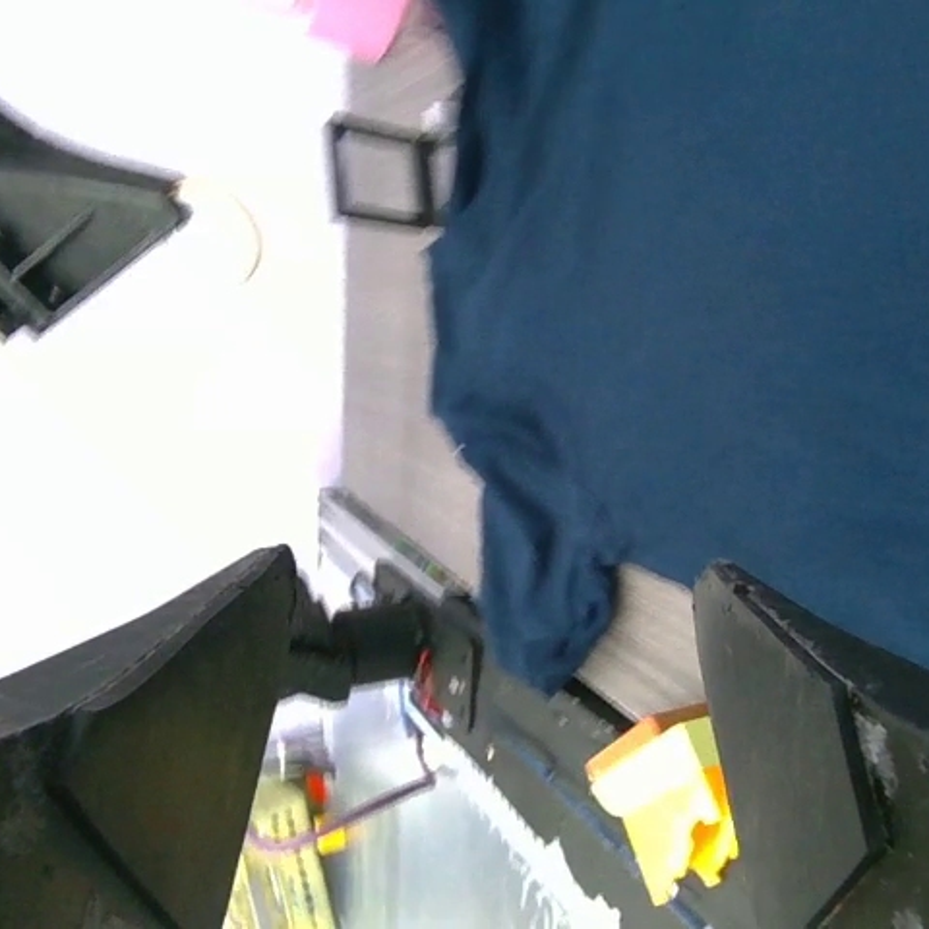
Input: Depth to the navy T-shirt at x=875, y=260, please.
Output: 275 mm
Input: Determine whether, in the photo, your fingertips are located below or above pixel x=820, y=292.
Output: below
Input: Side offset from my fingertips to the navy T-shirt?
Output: right by 124 mm
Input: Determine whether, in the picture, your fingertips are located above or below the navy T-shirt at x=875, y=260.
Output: below
